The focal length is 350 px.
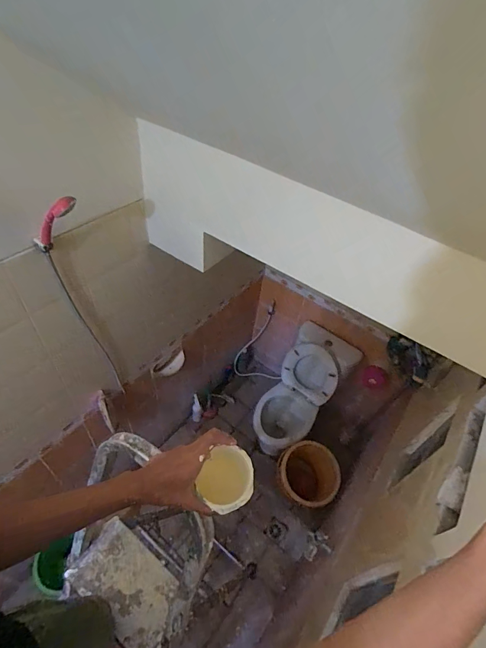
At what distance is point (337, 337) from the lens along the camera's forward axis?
1.96 m

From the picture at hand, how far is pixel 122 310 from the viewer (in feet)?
4.76

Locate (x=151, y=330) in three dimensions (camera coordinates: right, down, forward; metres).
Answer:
(-0.407, 0.028, 1.553)

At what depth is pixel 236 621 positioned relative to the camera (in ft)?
5.44

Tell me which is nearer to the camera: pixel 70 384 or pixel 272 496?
pixel 70 384

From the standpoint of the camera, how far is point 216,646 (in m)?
1.60

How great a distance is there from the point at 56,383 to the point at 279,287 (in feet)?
4.38

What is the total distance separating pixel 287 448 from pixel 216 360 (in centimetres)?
71.7

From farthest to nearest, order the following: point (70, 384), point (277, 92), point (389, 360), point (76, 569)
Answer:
point (389, 360) → point (70, 384) → point (76, 569) → point (277, 92)

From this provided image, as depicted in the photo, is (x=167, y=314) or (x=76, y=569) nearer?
(x=76, y=569)

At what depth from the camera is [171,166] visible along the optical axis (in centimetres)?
91.7

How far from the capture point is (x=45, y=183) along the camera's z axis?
2.385ft

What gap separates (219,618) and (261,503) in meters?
0.55

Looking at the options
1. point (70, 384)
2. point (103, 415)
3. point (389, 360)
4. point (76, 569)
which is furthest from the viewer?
point (389, 360)

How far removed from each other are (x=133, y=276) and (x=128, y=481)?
98.4 centimetres

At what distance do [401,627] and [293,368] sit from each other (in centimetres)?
183.9

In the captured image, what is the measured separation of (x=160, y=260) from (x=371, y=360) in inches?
49.64

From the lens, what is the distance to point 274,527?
1.93 m

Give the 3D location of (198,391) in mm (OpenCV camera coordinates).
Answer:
(-295, 454, 2338)

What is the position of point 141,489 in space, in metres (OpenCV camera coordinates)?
(-0.140, 0.229, 0.482)

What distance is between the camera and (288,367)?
82.66 inches

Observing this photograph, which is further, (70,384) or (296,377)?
(296,377)

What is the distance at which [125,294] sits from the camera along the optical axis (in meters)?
1.40
